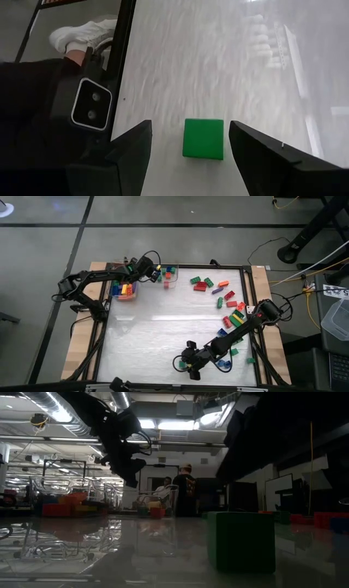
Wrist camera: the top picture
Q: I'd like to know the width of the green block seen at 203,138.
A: Roughly 0.030 meters
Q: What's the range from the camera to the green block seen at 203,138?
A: Roughly 0.135 meters
